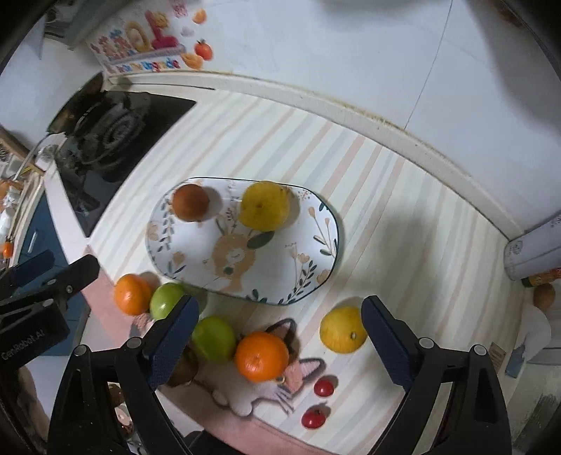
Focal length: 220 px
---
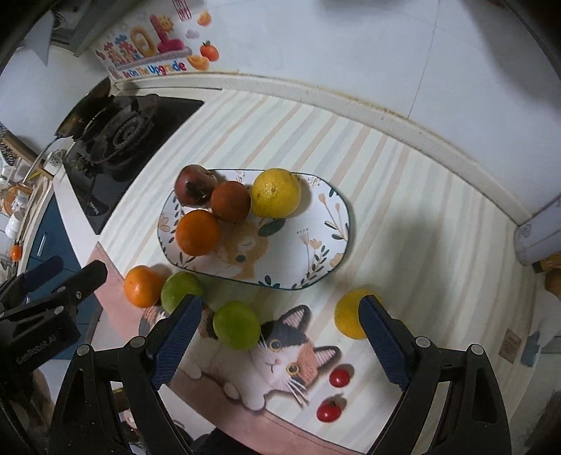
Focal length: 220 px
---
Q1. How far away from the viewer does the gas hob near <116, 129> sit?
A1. 445 mm

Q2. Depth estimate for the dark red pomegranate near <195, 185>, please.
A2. 267 mm

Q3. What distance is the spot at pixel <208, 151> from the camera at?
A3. 371 mm

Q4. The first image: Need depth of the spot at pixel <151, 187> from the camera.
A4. 352 mm

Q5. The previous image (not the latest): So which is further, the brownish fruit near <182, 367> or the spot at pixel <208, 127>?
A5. the spot at pixel <208, 127>

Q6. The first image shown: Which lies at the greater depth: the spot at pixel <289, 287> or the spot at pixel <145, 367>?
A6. the spot at pixel <289, 287>

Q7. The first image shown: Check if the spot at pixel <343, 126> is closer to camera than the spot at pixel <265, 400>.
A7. nope

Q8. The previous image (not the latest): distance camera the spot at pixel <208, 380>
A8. 245 mm

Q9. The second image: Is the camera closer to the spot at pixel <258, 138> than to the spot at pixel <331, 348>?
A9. nope

